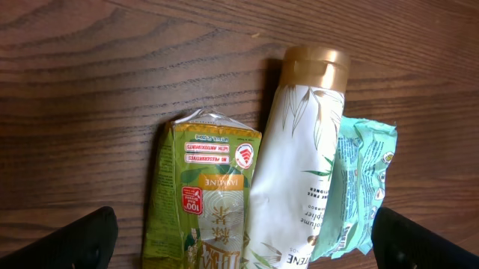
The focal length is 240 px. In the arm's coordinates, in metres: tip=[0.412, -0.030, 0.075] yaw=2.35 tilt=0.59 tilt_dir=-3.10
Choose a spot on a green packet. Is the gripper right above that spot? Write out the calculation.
Green packet: at (208, 144)
Going straight down, the gripper lands at: (209, 195)
Offset right in the image ≈ 0.001 m
Offset up in the image ≈ 0.028 m
Image right, in the arm's axes = (cos(yaw), sin(yaw)) = (cos(2.35), sin(2.35)) = (-0.703, 0.711)
Image up, in the arm's axes = (-sin(yaw), cos(yaw)) = (-0.711, -0.703)
Move = offset right * image right + offset up * image up = 0.001 * (-0.703, 0.711) + 0.028 * (-0.711, -0.703) = (-0.021, -0.019) m
New position = tip + move = (0.412, -0.030) + (-0.021, -0.019) = (0.391, -0.049) m
Distance to move = sqrt((-0.021)^2 + (-0.019)^2) = 0.028 m
Lined up (within 0.02 m)? 0.028 >= 0.02, so no
